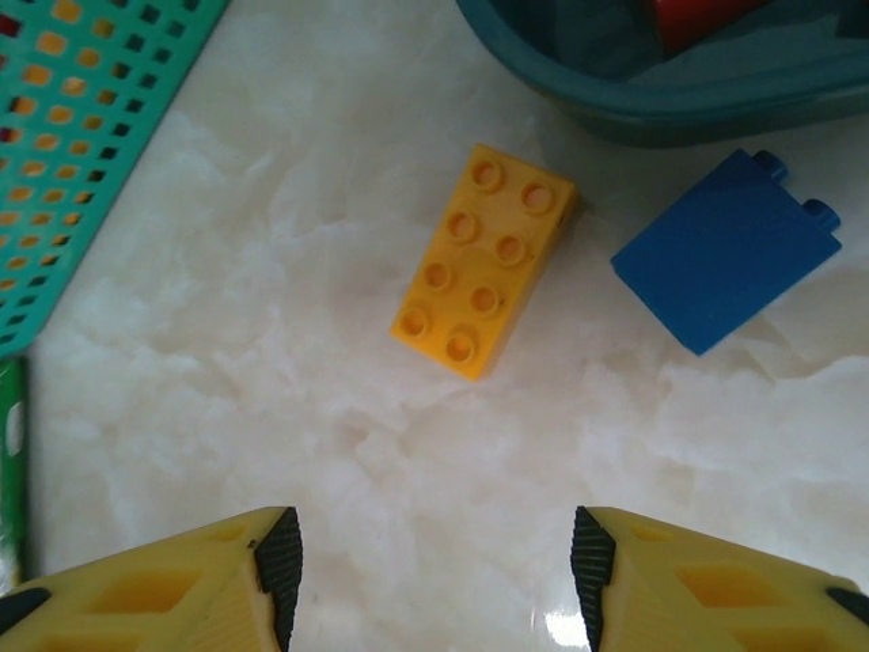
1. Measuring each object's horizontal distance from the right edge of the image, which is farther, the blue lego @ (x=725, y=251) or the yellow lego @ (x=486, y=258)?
The yellow lego
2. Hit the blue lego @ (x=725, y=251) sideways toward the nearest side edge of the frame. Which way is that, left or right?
Right
